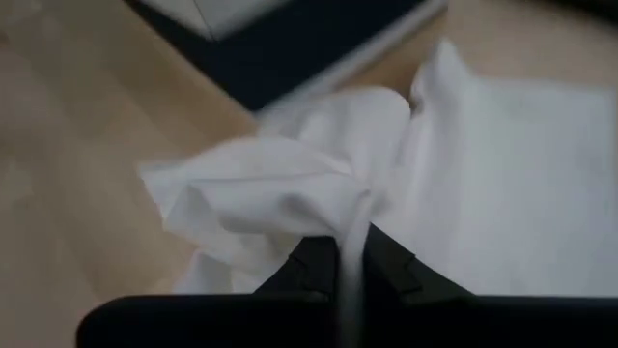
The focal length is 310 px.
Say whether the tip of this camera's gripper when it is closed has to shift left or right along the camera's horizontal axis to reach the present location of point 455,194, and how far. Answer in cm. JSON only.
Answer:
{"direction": "right", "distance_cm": 6.4}

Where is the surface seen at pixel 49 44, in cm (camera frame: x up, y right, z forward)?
(11.7, -23.9, 28.1)

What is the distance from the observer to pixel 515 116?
19.4 cm

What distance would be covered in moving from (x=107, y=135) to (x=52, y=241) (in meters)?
0.077

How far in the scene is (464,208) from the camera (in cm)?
16.6

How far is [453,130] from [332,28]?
3.54 inches

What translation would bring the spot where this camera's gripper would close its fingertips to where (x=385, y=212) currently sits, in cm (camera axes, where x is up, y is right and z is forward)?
(0.0, 2.4, 4.9)

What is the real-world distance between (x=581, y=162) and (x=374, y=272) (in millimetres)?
176

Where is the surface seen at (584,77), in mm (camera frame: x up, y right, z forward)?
(67, 185, 216)

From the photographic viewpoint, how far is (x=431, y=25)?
256 mm

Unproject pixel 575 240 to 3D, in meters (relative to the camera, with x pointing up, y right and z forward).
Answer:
(-0.033, 0.133, 0.160)

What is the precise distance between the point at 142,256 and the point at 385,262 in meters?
0.156

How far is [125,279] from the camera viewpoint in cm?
17.1

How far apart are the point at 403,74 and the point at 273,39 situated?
11.4 centimetres

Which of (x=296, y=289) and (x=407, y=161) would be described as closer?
(x=296, y=289)

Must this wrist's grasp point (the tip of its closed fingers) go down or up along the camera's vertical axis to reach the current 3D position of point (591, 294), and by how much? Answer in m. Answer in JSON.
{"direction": "down", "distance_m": 0.038}

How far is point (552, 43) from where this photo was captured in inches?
9.22

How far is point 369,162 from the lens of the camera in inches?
6.43

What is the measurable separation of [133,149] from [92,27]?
0.163 meters

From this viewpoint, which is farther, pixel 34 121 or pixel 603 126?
pixel 34 121

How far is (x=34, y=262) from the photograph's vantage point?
179mm

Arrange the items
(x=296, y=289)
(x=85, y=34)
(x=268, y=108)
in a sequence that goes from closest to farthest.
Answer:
(x=296, y=289)
(x=268, y=108)
(x=85, y=34)

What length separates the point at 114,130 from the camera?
22.4 cm

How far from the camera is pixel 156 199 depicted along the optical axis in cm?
18.9

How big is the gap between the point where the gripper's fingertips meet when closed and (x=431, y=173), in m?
0.083

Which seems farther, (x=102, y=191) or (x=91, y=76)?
(x=91, y=76)

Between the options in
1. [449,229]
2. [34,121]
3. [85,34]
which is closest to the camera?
[449,229]
